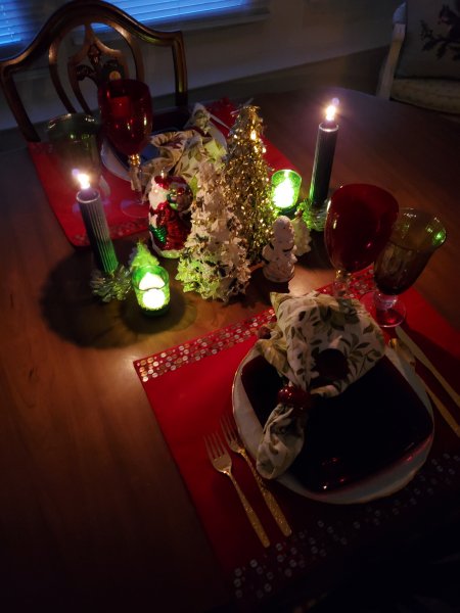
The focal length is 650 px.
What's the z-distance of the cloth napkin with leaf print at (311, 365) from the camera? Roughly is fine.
Its depth is about 32 in.

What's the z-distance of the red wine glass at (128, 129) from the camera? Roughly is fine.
Its depth is about 43 in.

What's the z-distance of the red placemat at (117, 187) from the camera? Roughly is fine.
Its depth is about 49 in.

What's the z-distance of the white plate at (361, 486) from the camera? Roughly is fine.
Its depth is about 32 in.

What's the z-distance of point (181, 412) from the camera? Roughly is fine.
Its depth is about 35 in.

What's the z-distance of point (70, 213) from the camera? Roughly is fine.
Its depth is about 47 in.

